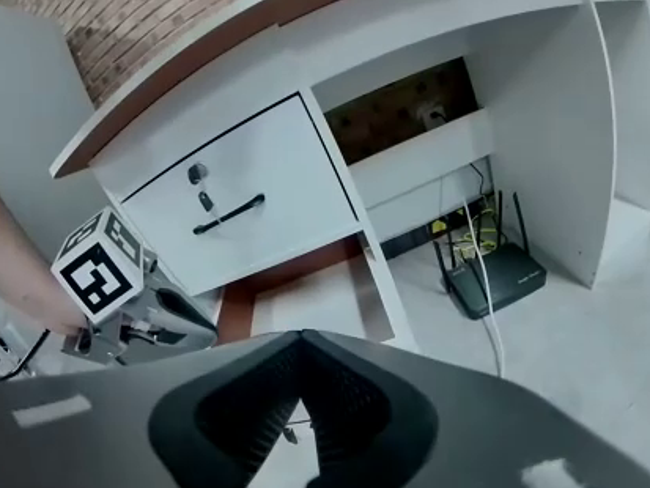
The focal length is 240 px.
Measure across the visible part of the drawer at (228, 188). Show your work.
Physical size: about 18.3 cm
Edge pixels: (207, 145), (267, 266)
Size in the image = sqrt((267 - 207)^2 + (266 - 145)^2) = 135 px
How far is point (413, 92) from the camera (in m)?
0.705
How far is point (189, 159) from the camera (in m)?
0.275
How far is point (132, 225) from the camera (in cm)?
31.9
